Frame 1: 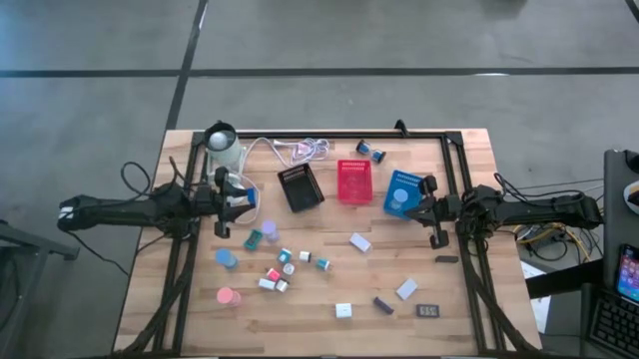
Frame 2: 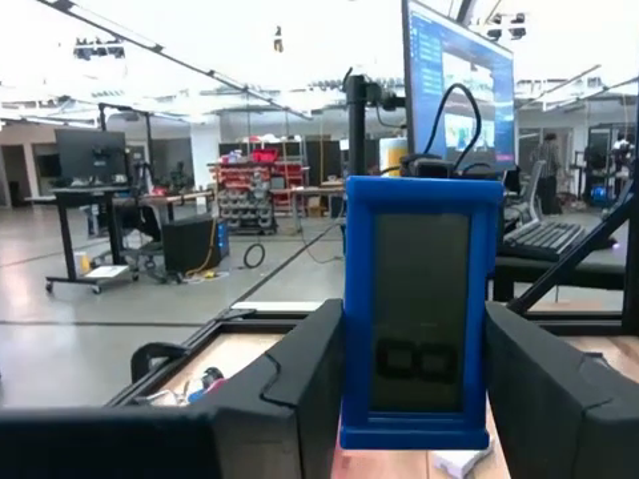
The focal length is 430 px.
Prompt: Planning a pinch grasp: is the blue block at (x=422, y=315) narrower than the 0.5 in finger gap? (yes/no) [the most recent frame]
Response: No

